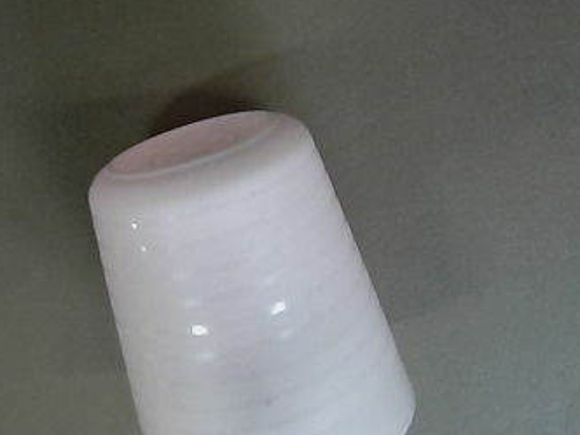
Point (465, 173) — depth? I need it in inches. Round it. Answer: About 9 in
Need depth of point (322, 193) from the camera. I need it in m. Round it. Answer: About 0.19 m
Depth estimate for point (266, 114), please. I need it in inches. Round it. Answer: About 8 in
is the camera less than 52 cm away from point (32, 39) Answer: Yes
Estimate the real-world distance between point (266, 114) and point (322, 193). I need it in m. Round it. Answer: About 0.03 m
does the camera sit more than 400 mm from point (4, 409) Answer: No
